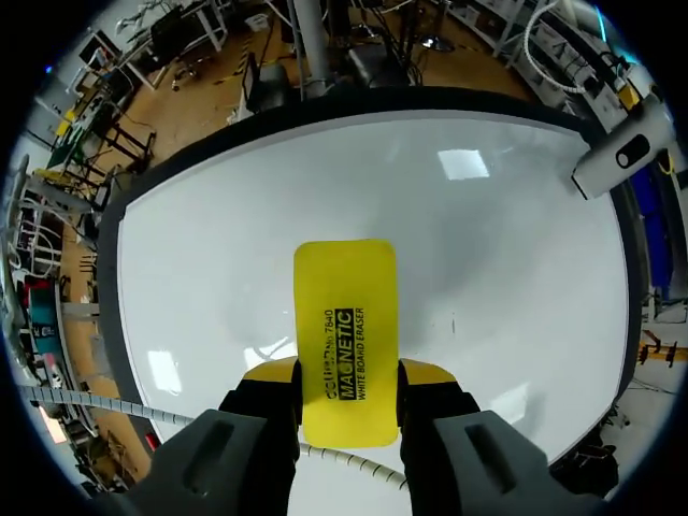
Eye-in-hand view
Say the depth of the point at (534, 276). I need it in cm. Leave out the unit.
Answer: 19.0
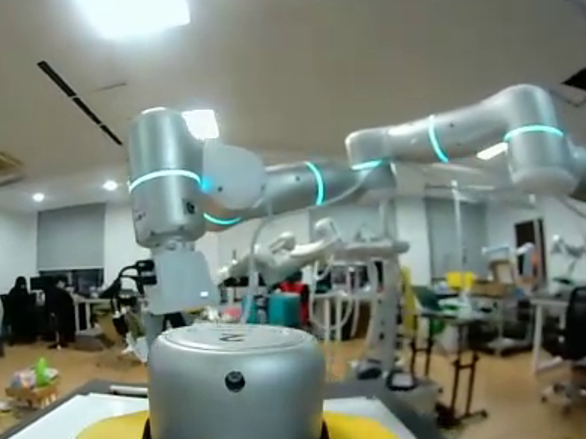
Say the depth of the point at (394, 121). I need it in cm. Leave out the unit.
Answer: 330.8
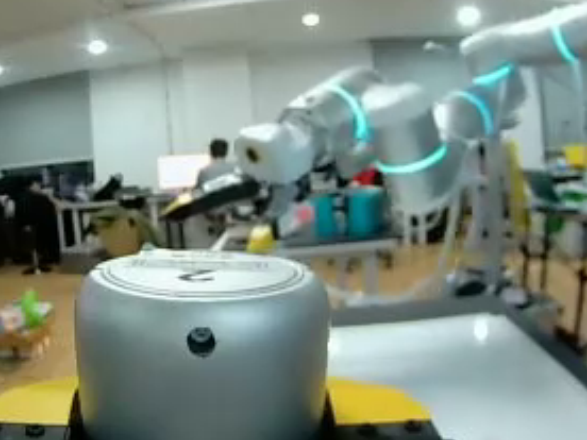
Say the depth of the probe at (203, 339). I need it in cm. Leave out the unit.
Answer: 6.9
